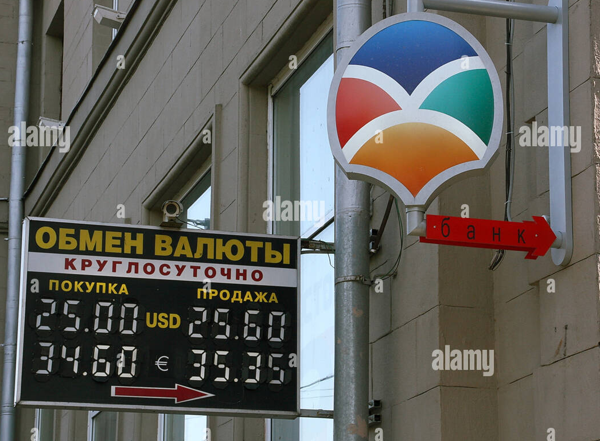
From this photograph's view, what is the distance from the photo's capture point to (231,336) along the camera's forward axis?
1400 cm

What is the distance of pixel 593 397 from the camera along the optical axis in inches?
384

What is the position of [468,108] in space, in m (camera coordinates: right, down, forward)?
(0.73, -0.49, 10.32)

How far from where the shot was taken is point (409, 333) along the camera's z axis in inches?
498

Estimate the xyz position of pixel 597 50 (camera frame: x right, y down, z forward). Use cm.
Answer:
(132, -76, 1060)

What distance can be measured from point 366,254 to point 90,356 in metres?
1.94

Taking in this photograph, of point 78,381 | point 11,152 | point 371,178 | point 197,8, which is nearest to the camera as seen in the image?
point 371,178

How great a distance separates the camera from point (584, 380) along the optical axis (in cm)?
994

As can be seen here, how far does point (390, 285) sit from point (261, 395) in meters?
1.09

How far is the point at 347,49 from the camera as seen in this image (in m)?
11.3

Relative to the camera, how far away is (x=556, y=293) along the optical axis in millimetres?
10586

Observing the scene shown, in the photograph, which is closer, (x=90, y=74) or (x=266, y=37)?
(x=266, y=37)

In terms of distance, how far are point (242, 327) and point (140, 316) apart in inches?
23.9

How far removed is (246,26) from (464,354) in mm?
7598

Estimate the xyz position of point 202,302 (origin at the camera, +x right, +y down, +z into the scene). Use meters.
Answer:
(-0.57, 0.48, 14.00)

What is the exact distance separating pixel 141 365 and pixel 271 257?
3.52 ft

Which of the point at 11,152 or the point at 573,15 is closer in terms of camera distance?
the point at 573,15

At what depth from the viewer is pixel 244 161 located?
1843 centimetres

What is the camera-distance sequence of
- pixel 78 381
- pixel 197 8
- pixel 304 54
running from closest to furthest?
pixel 78 381 → pixel 304 54 → pixel 197 8

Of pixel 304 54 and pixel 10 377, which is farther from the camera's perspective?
pixel 10 377

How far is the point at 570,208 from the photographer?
10.5 metres

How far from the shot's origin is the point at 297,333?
1404 cm

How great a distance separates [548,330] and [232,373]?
3587 mm
